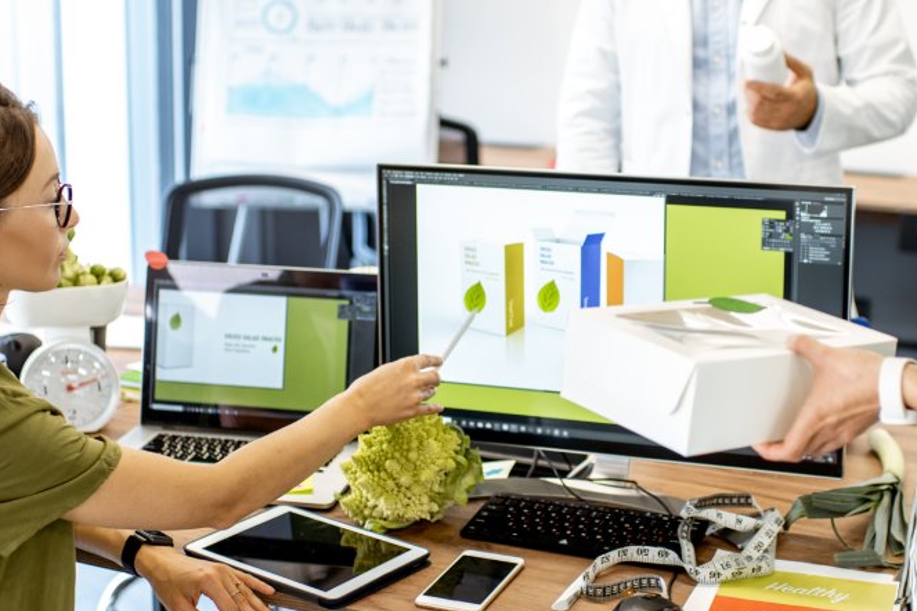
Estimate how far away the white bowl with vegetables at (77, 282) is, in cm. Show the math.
Edges: (10, 296), (126, 296)
Real span ≈ 18.2 cm
Span in pixels = 126 − 10 = 116 px
Focal length ≈ 1360 px
Distance from the camera = focal length × real span / span in pixels = 1360 × 18.2 / 116 = 213.4 cm
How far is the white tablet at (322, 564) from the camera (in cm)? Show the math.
Edges: (185, 547), (429, 561)
Real span ≈ 27.9 cm
Span in pixels = √((429 − 185)² + (561 − 547)²) = 244 px
Distance from the camera = focal length × real span / span in pixels = 1360 × 27.9 / 244 = 155.5 cm
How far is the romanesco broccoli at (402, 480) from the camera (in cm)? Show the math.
Edges: (341, 471), (482, 471)
Real span ≈ 17.0 cm
Span in pixels = 482 − 341 = 141 px
Distance from the camera = focal length × real span / span in pixels = 1360 × 17.0 / 141 = 164.0 cm
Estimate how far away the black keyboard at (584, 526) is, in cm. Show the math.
Edges: (469, 518), (679, 545)
Real span ≈ 25.5 cm
Span in pixels = √((679 − 469)² + (545 − 518)²) = 212 px
Distance from the camera = focal length × real span / span in pixels = 1360 × 25.5 / 212 = 163.6 cm
